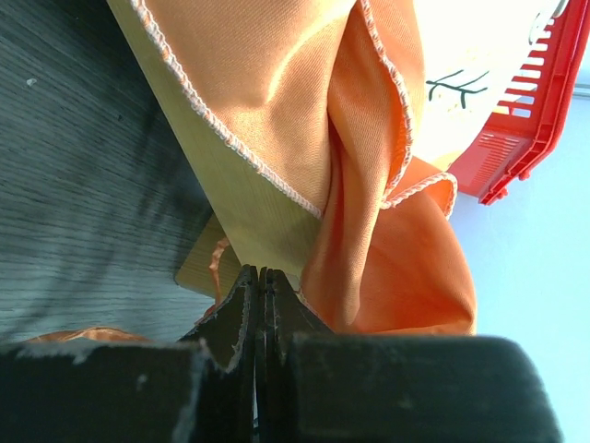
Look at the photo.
(1) Compare the depth of point (x=440, y=167) and point (x=432, y=21); which is closer to the camera? Answer in JSON.
Solution: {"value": "point (x=432, y=21)"}
(2) Estimate the camera's range to point (x=395, y=173). Report lengths in inches. Answer in JSON.
Solution: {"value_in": 4.2}
(3) point (x=195, y=86) vs point (x=248, y=284), which is further away
Answer in JSON.
Solution: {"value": "point (x=248, y=284)"}
(4) From the camera, how far is point (x=346, y=160)? Report lengths in inches. Answer in JSON.
Solution: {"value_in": 4.5}
(5) How much distance separates the camera from point (x=454, y=356)? Report lengths in inches. Answer in JSON.
Solution: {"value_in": 1.3}
